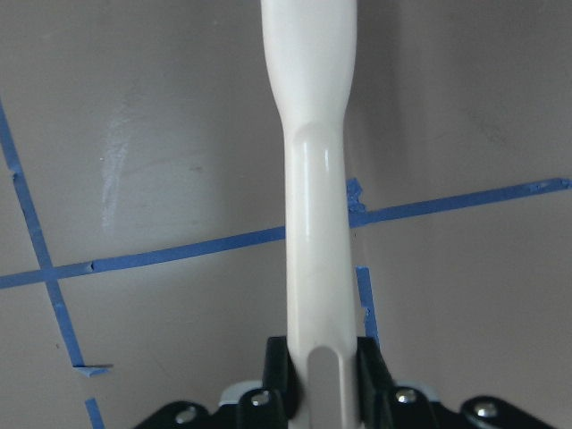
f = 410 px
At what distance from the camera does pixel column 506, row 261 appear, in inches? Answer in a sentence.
The distance between the lens and pixel column 506, row 261 is 13 inches.
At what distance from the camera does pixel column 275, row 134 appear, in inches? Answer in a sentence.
The distance between the lens and pixel column 275, row 134 is 12 inches.
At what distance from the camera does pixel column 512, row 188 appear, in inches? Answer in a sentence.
The distance between the lens and pixel column 512, row 188 is 12 inches.
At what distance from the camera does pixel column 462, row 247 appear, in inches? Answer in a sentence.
The distance between the lens and pixel column 462, row 247 is 13 inches.
